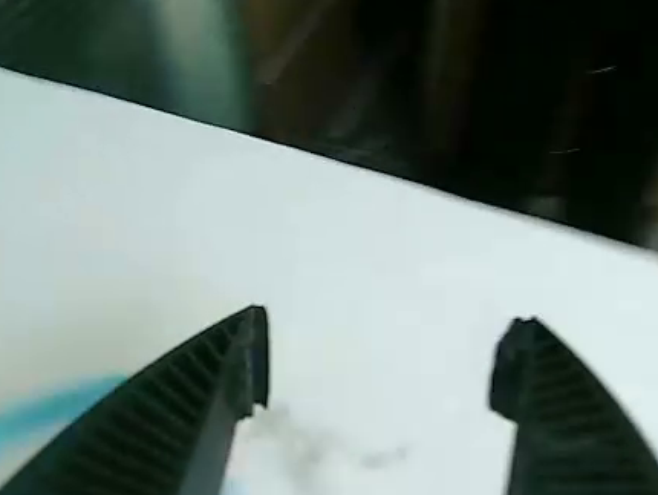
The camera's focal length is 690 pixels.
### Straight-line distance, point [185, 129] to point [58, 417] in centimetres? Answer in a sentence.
The direct distance between point [185, 129] and point [58, 417] works out to 26.7cm.

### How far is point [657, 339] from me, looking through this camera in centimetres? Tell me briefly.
Point [657, 339] appears at a camera distance of 44.1cm.

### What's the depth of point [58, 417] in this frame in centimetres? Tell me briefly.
The camera depth at point [58, 417] is 41.6cm.

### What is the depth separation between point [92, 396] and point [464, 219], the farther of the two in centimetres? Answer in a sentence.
Compared with point [92, 396], point [464, 219] is farther from the lens by 8.4cm.

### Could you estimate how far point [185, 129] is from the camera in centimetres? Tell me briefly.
The z-distance from the camera to point [185, 129] is 58.5cm.

